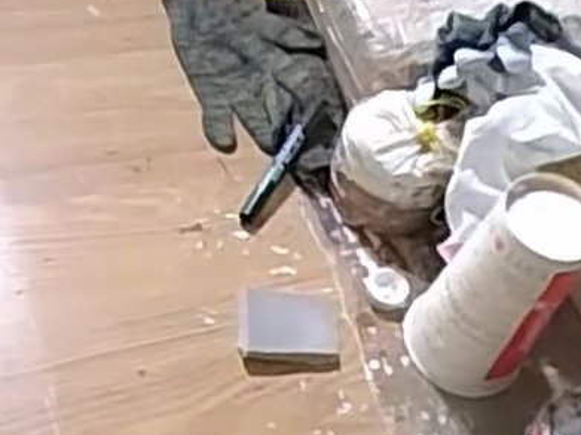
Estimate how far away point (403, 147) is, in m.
0.749
